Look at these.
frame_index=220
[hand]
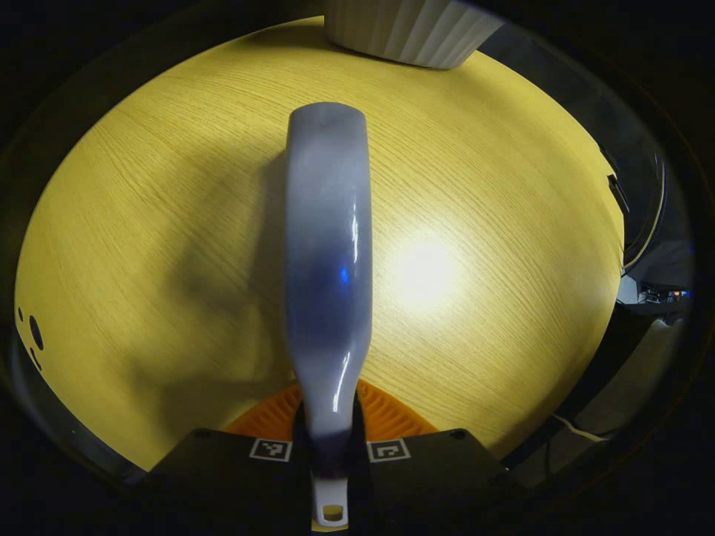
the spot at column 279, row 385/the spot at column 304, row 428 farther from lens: The spot at column 279, row 385
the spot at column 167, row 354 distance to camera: 12.8 centimeters
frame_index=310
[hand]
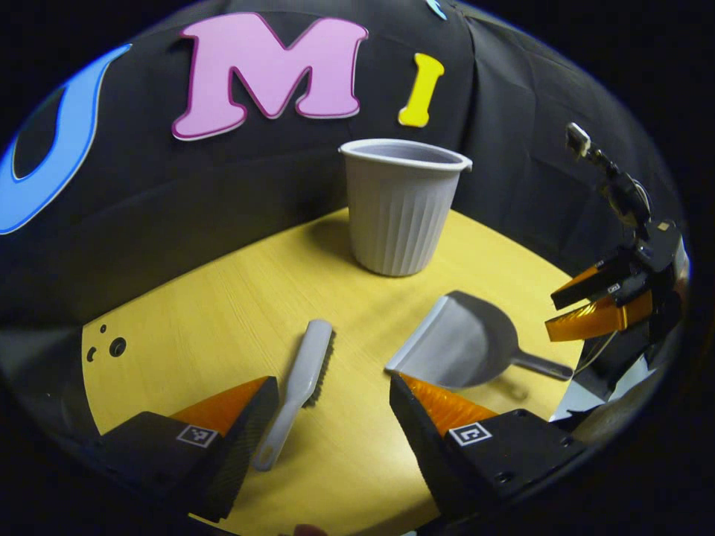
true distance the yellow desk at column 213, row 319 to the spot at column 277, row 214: 28.5 centimeters
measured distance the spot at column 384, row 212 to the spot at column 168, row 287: 45.1 centimeters
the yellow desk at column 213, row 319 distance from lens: 33.5 centimeters
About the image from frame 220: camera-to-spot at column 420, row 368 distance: 16.1 centimeters
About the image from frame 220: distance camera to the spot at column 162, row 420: 12.5 centimeters
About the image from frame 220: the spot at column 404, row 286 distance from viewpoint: 15.6 centimeters
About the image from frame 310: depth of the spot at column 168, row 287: 37.4 centimeters
